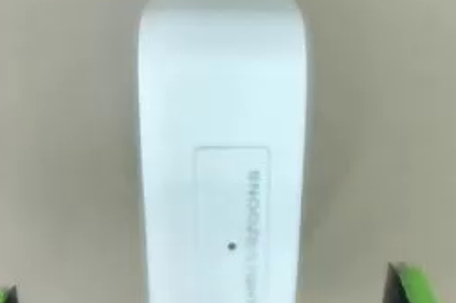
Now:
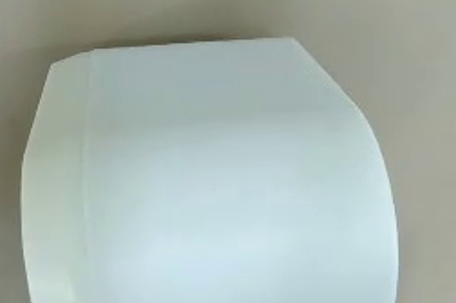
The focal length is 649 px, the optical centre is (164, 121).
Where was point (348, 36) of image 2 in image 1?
[349, 29]
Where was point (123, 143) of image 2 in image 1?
[200, 17]
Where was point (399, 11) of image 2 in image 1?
[384, 22]
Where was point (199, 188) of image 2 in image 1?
[226, 41]
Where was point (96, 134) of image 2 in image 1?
[189, 11]
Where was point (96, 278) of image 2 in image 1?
[172, 64]
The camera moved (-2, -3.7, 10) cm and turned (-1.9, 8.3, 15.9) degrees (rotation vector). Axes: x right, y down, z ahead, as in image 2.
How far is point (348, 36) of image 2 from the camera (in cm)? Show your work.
Same point in image 1: (349, 29)
Lens distortion: too large to triangulate
Estimated depth: about 14.7 cm
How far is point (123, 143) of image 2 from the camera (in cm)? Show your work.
Same point in image 1: (200, 17)
Lens distortion: small
Without the rotation = (200, 17) rotated by (1.9, -8.3, -15.9) degrees = (74, 1)
Disparity in y = 1 - 143 = -142 px
Pixels from centre = 1 - 121 = -120 px
Depth = (focal length * move down - pixels from centre * move ahead) / disparity = (649 * (-3.7) - (-120) * 10) / (-142) = (-2401.3 - (-1200)) / (-142) = -1201.3 / (-142) = 8.5 cm
